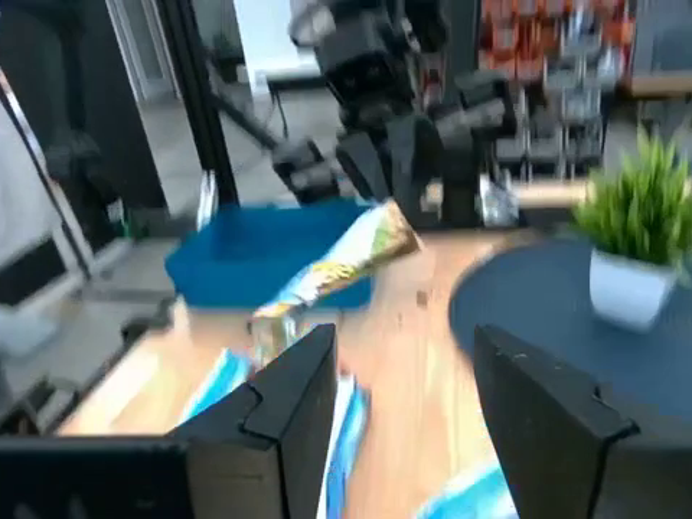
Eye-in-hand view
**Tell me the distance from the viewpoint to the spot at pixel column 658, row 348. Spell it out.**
four hundred twelve millimetres

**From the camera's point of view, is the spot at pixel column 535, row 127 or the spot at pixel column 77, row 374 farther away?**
the spot at pixel column 535, row 127

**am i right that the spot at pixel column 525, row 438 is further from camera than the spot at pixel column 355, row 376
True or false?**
false

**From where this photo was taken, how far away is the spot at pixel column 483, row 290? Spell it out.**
five hundred thirty-three millimetres

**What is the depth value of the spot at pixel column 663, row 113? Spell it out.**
two thousand one hundred ninety millimetres

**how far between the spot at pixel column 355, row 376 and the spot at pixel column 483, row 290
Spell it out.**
one hundred ninety-one millimetres

